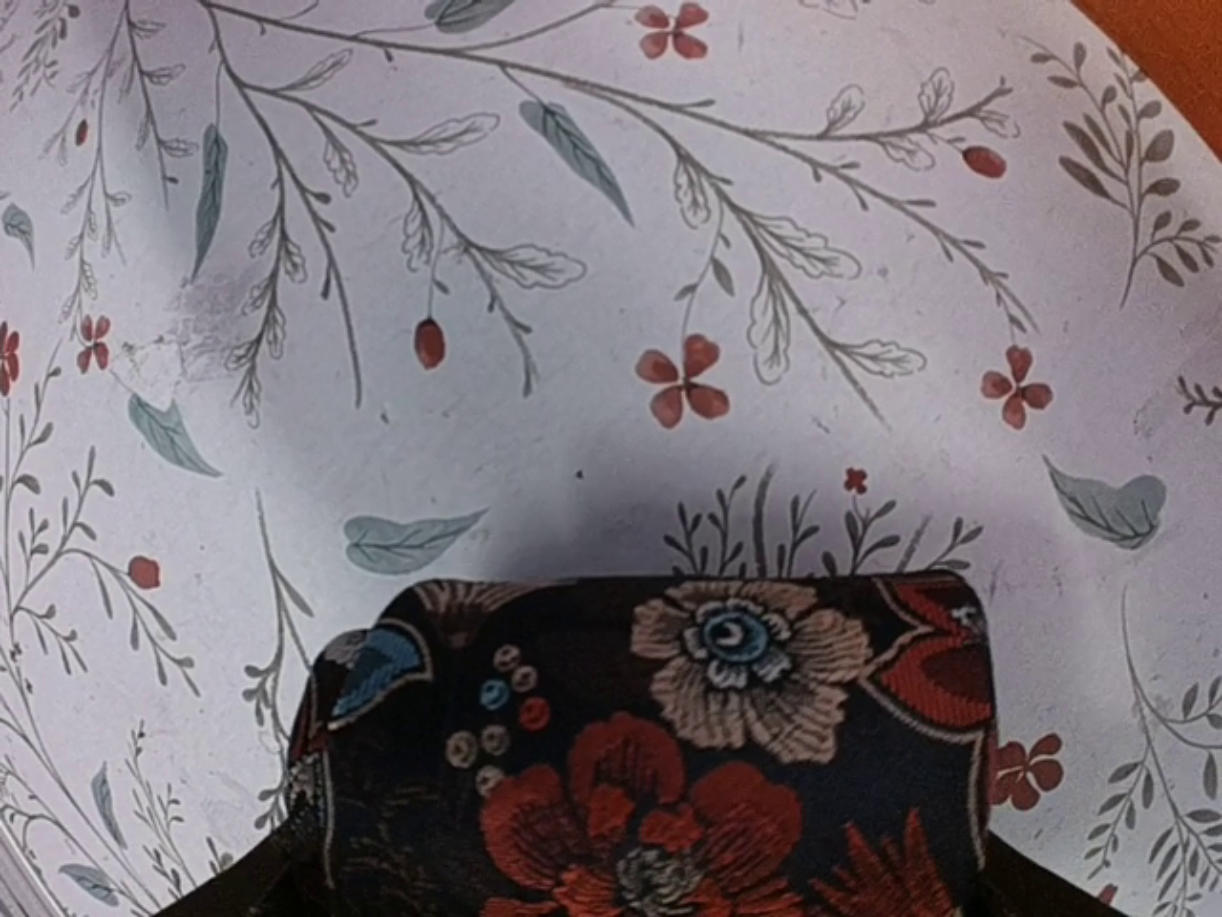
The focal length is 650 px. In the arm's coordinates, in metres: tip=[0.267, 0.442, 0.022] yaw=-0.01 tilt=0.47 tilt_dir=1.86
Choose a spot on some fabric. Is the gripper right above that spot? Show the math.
Fabric: pixel (600, 746)
Going straight down, the gripper lands at: (629, 765)
Offset right in the image ≈ 0.005 m (measured in the arm's xy plane; from this camera angle, the point appears left of the landing spot)
Offset up in the image ≈ 0.027 m
Image right, in the arm's axes = (cos(yaw), sin(yaw)) = (cos(-0.01), sin(-0.01)) = (1.000, -0.010)
Image up, in the arm's axes = (-sin(yaw), cos(yaw)) = (0.010, 1.000)
Move = offset right × image right + offset up × image up = 0.005 × (1.000, -0.010) + 0.027 × (0.010, 1.000) = (0.005, 0.027) m
Target = tip + move = (0.267, 0.442) + (0.005, 0.027) = (0.272, 0.469) m
Distance to move = √(0.005² + 0.027²) = 0.027 m
Lined up (within 0.02 m)? 0.027 ≥ 0.02, so no
